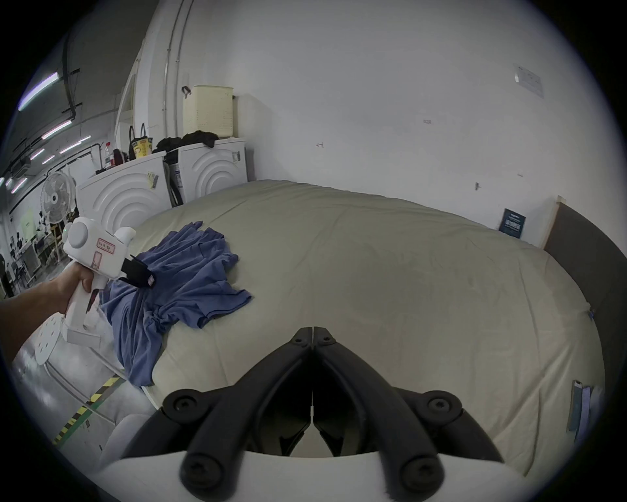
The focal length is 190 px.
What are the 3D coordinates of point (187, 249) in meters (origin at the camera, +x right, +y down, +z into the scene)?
(-0.351, -0.004, 0.440)

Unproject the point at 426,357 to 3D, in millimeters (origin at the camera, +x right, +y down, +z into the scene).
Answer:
(173, 164, 221)

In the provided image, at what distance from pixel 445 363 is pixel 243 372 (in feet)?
0.992

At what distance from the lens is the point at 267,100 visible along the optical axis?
1079 mm

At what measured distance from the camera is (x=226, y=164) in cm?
114.7

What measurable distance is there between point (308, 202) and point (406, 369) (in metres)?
0.717

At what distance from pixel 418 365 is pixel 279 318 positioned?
23.6cm

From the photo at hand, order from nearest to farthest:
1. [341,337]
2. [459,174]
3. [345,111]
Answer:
[341,337]
[459,174]
[345,111]

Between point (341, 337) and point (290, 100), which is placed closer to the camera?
point (341, 337)

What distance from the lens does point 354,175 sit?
1075 millimetres

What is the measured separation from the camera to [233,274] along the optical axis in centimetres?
39.0

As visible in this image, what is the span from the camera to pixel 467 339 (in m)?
0.230

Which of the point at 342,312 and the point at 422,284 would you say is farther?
the point at 422,284

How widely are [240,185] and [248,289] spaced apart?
0.988m

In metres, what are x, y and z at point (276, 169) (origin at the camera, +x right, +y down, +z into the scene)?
(-0.294, -0.643, 1.346)

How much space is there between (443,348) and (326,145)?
3.923 feet

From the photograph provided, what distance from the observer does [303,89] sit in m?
0.928

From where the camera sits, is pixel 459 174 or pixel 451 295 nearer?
pixel 451 295

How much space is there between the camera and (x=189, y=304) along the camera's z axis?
0.284m

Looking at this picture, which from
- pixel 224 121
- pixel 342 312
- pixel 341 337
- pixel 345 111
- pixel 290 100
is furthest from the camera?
pixel 224 121

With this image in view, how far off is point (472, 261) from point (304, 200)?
27.67 inches

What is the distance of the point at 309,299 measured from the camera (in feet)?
1.092

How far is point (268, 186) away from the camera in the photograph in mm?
1088
